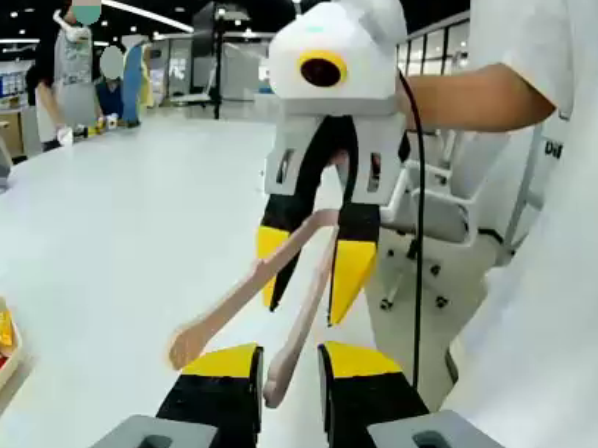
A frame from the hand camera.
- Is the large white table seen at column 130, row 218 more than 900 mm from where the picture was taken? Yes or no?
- no
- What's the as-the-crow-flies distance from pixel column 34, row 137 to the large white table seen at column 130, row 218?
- Close to 457.5 cm.
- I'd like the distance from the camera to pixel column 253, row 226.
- 60.2 cm, roughly.
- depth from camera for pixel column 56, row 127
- The depth is 107.8 cm.
